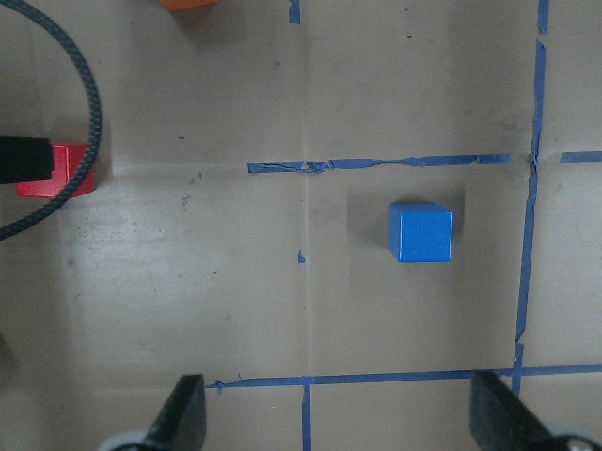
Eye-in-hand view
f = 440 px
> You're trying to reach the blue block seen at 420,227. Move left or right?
right
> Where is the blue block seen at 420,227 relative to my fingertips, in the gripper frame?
3.8 inches right, 1.1 inches up and 9.8 inches forward
